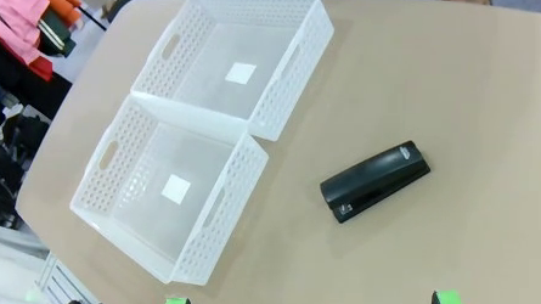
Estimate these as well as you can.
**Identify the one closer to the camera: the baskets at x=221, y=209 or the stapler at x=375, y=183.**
the stapler

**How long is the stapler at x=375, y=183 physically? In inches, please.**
4.4 inches

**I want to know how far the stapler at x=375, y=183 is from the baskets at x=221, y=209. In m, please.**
0.192 meters

